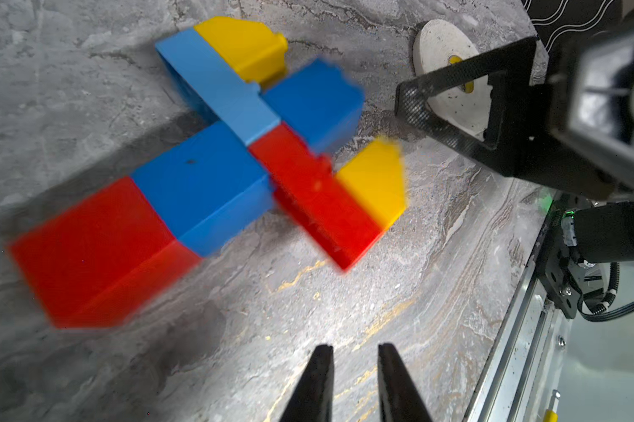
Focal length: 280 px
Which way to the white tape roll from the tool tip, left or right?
right
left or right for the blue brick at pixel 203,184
left
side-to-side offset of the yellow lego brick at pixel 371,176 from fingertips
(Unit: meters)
right: 0.006 m
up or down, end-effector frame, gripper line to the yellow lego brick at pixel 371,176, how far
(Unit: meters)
up: 0.041 m
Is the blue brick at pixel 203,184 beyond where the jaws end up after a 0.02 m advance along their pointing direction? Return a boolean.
true
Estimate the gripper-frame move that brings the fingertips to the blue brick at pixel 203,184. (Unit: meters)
left: 0.061 m, then up: 0.044 m, then forward: 0.039 m
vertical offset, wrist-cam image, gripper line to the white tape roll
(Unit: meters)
up: 0.094 m
